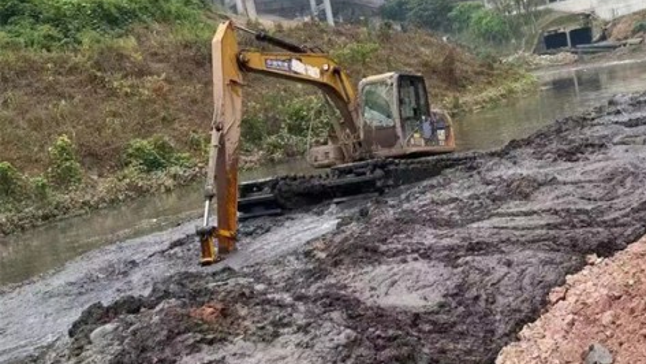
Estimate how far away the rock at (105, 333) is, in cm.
823.4
